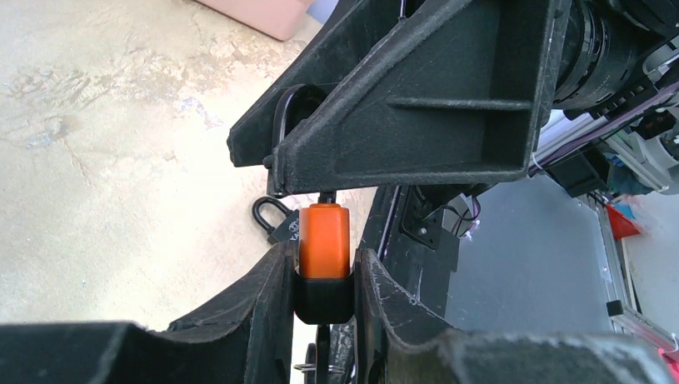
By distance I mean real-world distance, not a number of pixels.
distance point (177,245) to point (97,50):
26.4 cm
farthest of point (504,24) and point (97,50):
Point (97,50)
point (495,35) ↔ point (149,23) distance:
51.7 cm
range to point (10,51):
38.3 cm
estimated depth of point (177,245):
37.2 cm
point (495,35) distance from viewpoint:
11.8 cm
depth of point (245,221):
42.2 cm
